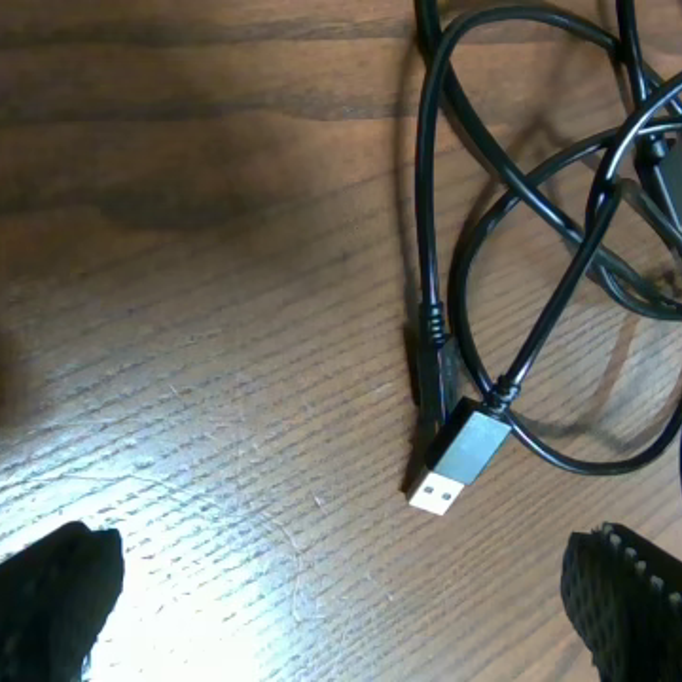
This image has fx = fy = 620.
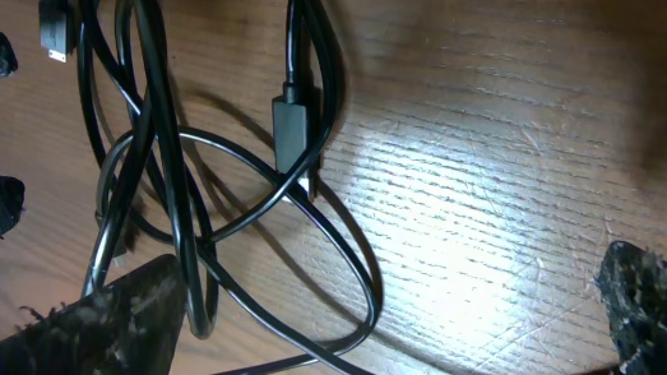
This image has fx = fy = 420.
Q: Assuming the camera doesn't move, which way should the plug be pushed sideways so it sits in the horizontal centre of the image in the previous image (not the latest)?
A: left
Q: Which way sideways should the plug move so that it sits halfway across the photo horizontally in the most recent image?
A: right
